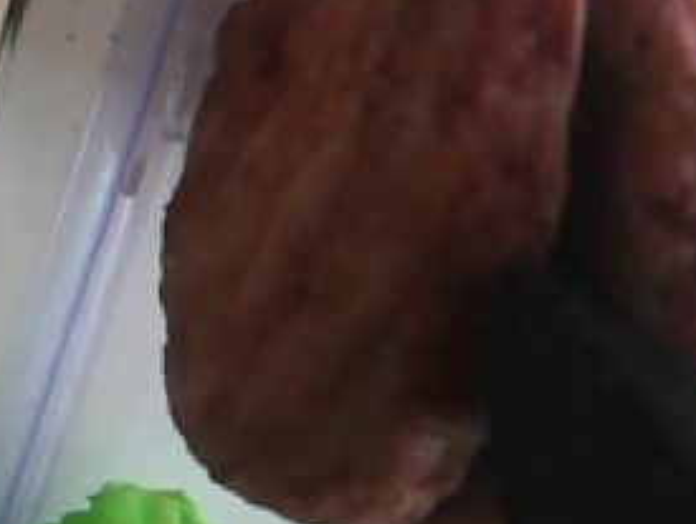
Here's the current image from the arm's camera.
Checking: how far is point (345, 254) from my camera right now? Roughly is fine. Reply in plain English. Seen from the camera, point (345, 254) lies at a depth of 0.12 meters.
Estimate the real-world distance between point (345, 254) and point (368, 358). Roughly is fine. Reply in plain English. Point (368, 358) lies at a distance from point (345, 254) of about 0.01 meters.
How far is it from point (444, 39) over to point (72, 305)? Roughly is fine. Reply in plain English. The estimated distance from point (72, 305) to point (444, 39) is 0.12 meters.
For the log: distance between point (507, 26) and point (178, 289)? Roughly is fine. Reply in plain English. A string stretched from point (507, 26) to point (178, 289) would measure 0.05 meters.
